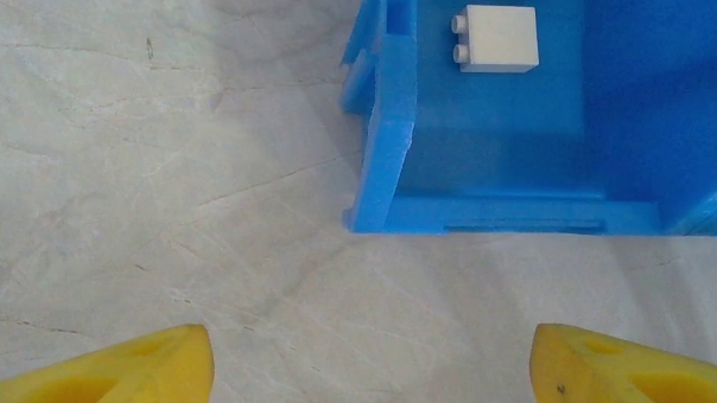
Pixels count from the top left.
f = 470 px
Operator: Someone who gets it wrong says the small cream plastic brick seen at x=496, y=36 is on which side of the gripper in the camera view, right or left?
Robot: left
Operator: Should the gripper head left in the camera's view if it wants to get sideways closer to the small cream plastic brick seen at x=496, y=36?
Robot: no
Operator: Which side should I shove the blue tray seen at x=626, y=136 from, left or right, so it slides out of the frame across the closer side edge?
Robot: left
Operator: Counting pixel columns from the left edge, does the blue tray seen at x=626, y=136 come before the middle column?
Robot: no
